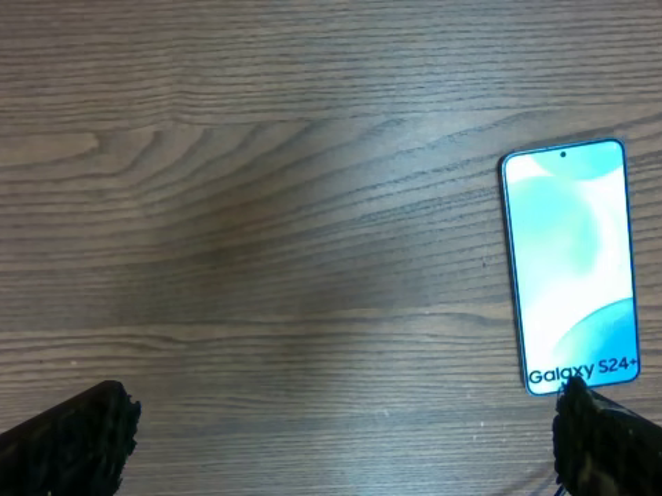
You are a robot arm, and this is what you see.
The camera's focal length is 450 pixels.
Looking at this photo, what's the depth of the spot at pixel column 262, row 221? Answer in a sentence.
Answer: It's about 28.3 centimeters away.
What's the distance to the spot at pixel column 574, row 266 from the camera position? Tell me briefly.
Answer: 27.4 centimeters or so.
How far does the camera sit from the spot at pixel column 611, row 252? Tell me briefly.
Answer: Somewhere near 27.2 centimeters.
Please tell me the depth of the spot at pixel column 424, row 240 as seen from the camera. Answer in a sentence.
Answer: Its depth is about 28.2 centimeters.
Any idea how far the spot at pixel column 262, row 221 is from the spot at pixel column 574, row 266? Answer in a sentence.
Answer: My estimate is 19.8 centimeters.
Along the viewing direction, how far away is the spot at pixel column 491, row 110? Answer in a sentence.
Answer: The camera is 27.0 centimeters from the spot at pixel column 491, row 110.
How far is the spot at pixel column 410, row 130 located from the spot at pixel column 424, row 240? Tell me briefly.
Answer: Around 6.9 centimeters.
